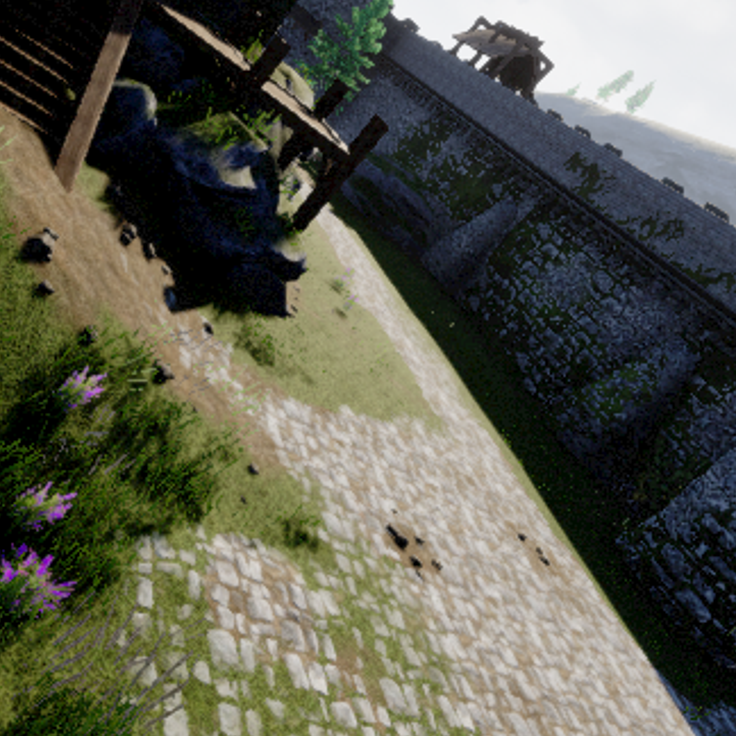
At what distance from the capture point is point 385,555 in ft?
41.1

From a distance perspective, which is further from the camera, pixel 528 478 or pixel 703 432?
pixel 703 432

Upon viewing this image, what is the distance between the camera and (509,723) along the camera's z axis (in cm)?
1160

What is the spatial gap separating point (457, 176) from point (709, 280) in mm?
18097

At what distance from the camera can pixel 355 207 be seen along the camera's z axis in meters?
38.9

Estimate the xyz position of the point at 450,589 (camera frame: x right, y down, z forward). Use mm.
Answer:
(1335, 3732, 13364)

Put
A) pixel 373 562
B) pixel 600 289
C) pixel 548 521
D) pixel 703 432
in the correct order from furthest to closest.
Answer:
1. pixel 600 289
2. pixel 703 432
3. pixel 548 521
4. pixel 373 562

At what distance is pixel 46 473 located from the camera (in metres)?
8.06

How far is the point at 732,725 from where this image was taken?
64.4ft

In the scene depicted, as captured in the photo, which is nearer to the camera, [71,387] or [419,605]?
[71,387]

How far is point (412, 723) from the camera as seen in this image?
9877 mm

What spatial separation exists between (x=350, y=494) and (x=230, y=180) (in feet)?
20.3

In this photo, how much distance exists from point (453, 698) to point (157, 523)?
5018 mm

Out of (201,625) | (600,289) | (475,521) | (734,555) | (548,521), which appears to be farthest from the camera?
(600,289)

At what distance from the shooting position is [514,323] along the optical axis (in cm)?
3624

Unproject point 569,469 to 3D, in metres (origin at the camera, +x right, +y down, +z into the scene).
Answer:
(6.84, 3.34, 27.13)

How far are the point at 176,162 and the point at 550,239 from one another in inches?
1077

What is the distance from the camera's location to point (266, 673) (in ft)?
28.0

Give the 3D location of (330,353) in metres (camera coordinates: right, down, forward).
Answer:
(-0.99, -0.44, 18.00)

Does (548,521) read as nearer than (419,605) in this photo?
No

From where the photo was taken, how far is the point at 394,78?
2111 inches

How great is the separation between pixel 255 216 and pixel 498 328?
2331 cm

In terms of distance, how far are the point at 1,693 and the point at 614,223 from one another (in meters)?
32.2
